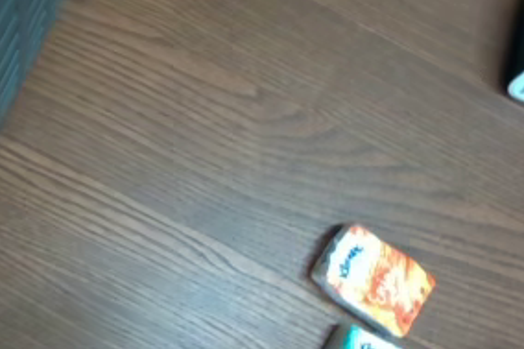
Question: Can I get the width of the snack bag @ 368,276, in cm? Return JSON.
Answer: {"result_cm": 5.4}

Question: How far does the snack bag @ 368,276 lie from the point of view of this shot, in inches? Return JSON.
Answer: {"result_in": 16.6}

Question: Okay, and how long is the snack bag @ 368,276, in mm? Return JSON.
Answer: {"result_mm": 77}

